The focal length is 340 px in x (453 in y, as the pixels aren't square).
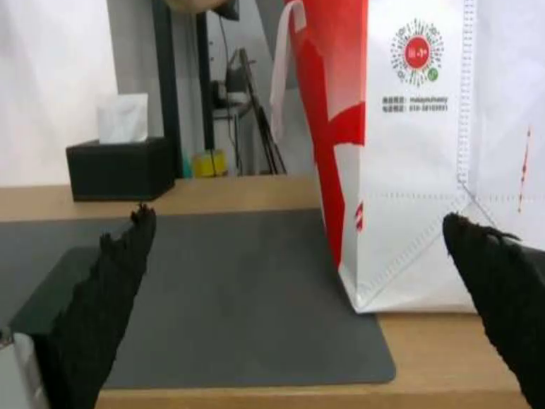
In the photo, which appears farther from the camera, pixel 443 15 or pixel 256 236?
pixel 256 236

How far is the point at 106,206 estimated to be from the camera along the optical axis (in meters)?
0.746

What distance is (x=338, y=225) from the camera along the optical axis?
0.379 metres

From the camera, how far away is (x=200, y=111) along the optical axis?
4.911ft

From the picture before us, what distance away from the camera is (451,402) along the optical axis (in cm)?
29.3

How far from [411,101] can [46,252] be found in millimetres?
564

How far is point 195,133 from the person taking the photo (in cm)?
140.0

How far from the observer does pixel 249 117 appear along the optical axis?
283.8 centimetres

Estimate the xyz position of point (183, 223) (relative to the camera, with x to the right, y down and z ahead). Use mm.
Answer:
(-163, 27, 629)

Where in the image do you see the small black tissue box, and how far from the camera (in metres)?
(121, 166), 0.753 metres

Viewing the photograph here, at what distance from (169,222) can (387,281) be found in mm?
424

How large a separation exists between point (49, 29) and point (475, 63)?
97.4 centimetres

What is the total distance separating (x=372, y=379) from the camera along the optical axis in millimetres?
303

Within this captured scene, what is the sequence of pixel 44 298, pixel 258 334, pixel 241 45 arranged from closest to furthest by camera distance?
pixel 44 298, pixel 258 334, pixel 241 45

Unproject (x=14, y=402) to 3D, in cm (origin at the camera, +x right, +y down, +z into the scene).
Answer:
(-4.8, 2.8, 6.2)

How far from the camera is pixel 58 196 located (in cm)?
83.4

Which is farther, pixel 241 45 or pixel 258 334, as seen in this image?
pixel 241 45

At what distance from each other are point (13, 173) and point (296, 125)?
2319mm
